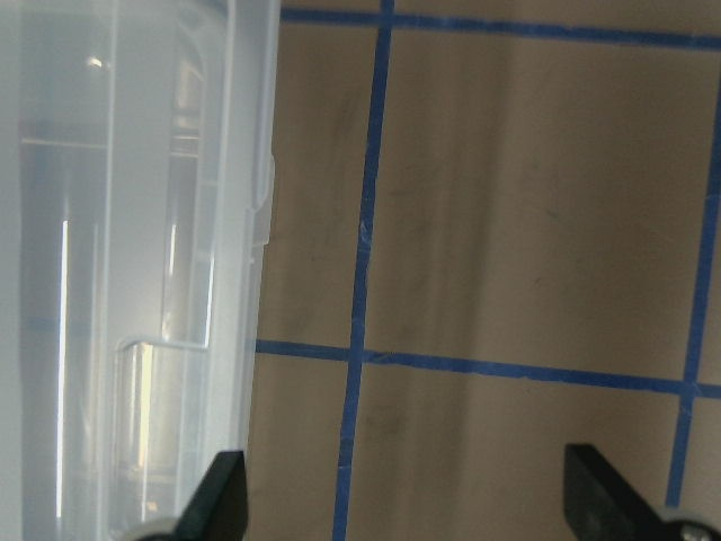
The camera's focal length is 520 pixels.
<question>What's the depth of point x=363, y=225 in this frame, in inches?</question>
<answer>approximately 14.4in</answer>
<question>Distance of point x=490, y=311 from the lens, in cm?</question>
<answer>approximately 36.6cm</answer>
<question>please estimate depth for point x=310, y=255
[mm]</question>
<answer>approximately 370mm</answer>
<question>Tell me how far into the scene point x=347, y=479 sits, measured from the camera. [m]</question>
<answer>approximately 0.379m</answer>
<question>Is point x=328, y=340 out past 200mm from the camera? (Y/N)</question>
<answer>Y</answer>
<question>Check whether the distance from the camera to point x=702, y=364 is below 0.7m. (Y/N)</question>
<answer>Y</answer>
